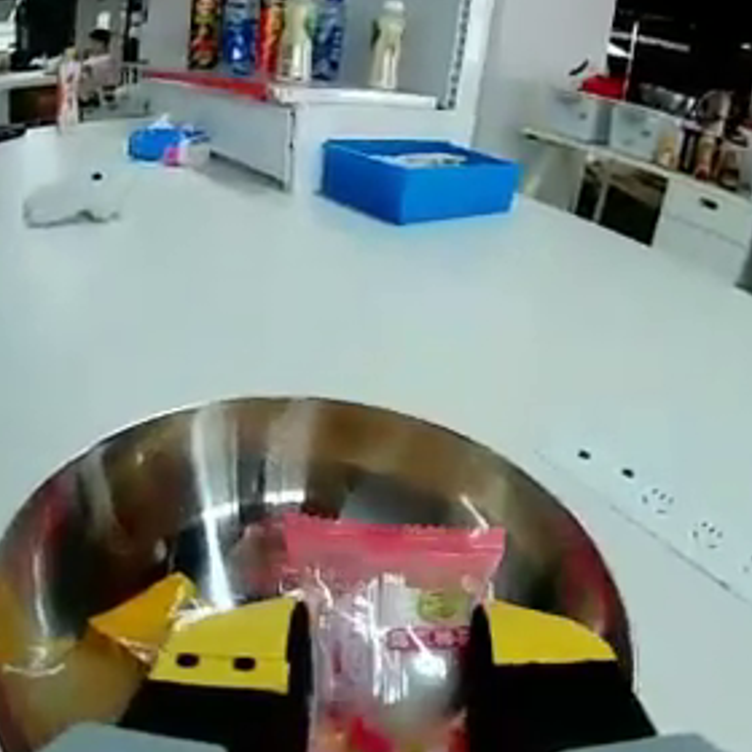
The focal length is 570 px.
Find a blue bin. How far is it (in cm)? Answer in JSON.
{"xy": [401, 194], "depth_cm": 75.8}
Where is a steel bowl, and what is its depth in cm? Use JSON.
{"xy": [181, 492], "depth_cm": 21.2}
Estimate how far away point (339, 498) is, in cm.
22.5
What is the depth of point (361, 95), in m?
0.868
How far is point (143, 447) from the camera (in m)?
0.204
